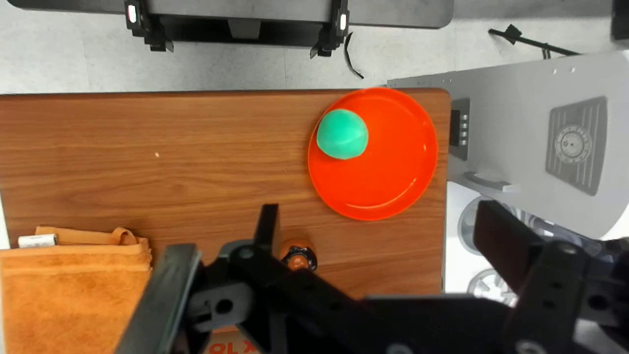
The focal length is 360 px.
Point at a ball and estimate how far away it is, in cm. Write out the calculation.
Position in the image: (342, 133)
Endpoints: (316, 134), (367, 134)
Size in the image = 367 - 316 = 51 px
Actual size ≈ 6.5 cm
Depth = focal length * actual size / size in the image = 360 * 6.5 / 51 = 45.9 cm
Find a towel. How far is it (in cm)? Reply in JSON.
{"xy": [74, 295], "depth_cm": 46.3}
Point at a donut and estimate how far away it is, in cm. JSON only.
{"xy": [299, 255], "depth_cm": 51.0}
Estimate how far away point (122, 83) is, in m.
1.110
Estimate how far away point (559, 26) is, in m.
1.320
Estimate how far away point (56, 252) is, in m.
0.449
